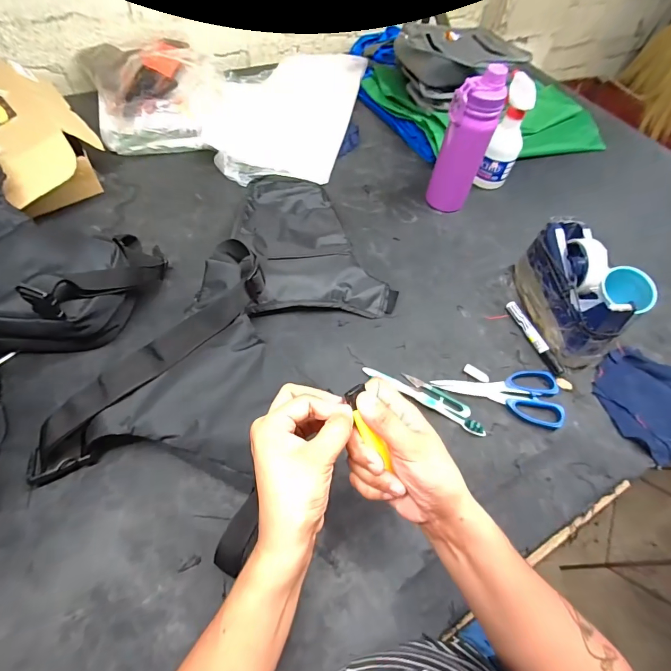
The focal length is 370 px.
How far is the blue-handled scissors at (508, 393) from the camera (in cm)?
51.4
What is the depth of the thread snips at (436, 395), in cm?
51.0
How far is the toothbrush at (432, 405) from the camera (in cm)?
50.2
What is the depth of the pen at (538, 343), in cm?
56.8
